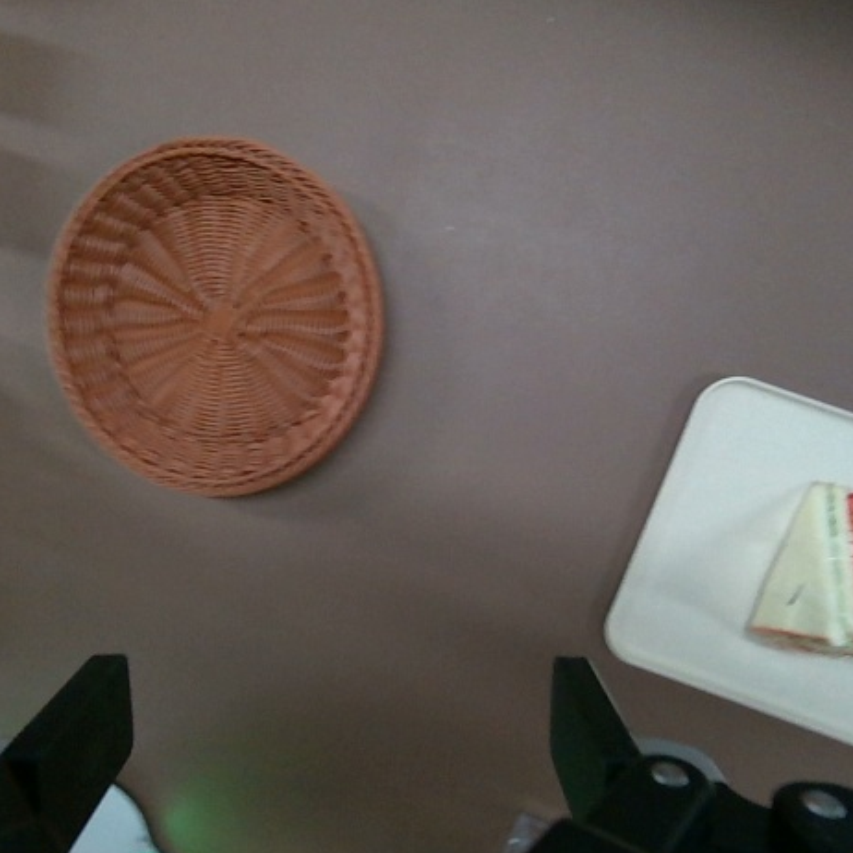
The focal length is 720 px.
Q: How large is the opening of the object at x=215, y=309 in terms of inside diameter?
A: 27.6 cm
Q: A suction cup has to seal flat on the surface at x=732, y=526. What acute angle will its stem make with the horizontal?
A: 89°
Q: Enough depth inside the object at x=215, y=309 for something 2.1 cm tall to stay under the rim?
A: yes
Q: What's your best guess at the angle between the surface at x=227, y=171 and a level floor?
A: 58°
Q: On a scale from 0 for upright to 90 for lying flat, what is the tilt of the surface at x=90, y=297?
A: 38°
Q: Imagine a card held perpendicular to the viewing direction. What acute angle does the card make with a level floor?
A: 8°
